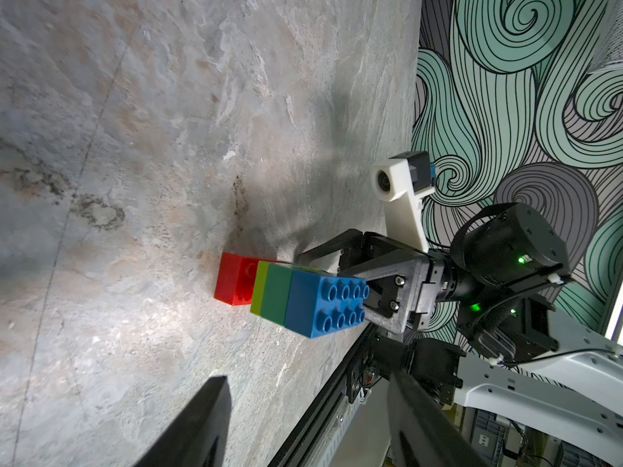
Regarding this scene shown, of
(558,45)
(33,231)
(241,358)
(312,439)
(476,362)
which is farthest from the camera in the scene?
(558,45)

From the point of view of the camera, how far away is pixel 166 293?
15.2 centimetres

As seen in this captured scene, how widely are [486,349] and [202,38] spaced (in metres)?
0.36

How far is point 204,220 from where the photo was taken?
0.555ft

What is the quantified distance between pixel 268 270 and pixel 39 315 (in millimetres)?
104

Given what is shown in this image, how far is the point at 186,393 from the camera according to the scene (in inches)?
6.72

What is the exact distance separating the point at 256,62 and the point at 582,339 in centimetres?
40.8

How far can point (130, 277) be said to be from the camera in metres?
0.14

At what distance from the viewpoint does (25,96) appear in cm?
9.8

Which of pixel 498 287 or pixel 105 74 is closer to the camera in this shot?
pixel 105 74

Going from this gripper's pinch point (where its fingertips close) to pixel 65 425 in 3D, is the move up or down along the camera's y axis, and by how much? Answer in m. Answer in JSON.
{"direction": "down", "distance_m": 0.032}

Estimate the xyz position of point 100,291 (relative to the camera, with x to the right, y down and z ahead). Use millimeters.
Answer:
(-102, 26, 125)

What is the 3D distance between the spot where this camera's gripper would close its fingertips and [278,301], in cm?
6.6

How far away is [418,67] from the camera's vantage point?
602mm

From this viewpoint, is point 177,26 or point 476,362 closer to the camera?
point 177,26

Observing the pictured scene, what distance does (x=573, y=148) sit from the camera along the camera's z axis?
514mm

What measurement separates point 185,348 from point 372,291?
160mm

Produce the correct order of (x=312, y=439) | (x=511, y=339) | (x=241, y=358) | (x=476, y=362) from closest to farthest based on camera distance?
(x=241, y=358) < (x=511, y=339) < (x=312, y=439) < (x=476, y=362)

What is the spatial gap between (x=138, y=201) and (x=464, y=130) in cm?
65.9

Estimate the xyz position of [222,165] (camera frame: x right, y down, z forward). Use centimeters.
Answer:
(-6.0, -4.2, 17.6)

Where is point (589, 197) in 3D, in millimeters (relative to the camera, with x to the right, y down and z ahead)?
(541, -65, 517)

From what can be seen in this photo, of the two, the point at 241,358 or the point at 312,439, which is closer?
the point at 241,358

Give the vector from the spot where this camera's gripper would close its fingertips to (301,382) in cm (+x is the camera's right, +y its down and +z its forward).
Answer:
(-1.1, 10.8, 20.3)

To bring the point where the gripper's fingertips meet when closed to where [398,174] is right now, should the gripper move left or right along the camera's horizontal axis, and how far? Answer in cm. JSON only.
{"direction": "right", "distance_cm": 8.0}

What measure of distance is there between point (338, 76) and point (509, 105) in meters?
0.47

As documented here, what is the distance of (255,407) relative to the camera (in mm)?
233

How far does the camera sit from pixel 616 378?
263 mm
